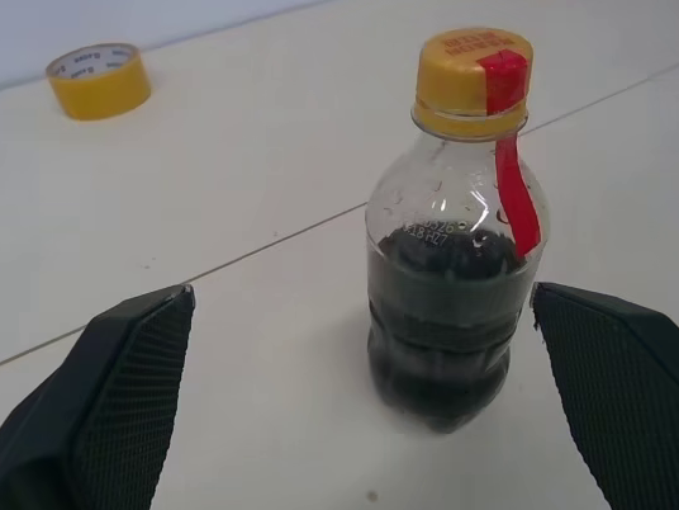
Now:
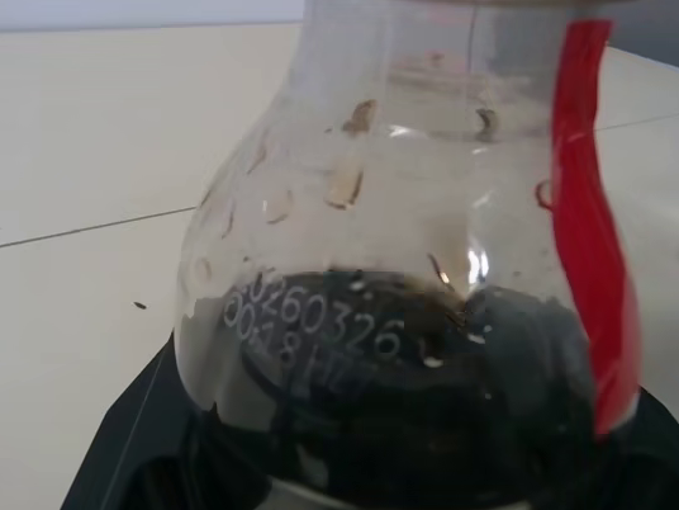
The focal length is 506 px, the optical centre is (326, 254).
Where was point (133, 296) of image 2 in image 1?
hidden
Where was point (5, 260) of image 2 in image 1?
[336, 227]
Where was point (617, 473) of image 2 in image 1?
on the gripper
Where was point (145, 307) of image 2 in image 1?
hidden
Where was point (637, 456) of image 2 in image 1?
on the gripper
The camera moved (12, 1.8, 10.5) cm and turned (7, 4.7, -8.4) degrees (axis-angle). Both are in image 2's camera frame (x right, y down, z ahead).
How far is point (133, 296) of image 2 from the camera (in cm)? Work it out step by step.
In image 1: hidden, so can't triangulate
Depth by eye ~ 20.5 cm
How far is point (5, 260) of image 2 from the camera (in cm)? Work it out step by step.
In image 1: (336, 227)
Lens distortion: small
Without the rotation = (336, 227) rotated by (-7, -4.7, 8.4) degrees = (294, 287)
Parallax in x = 294 - 5 = 289 px
Pixels from centre = 294 - 326 = -32 px
Depth = (focal length * move right - pixels from centre * move ahead) / parallax = (506 * 12 - (-32) * 10.5) / 289 = (6072 - (-336)) / 289 = 6408 / 289 = 22.2 cm
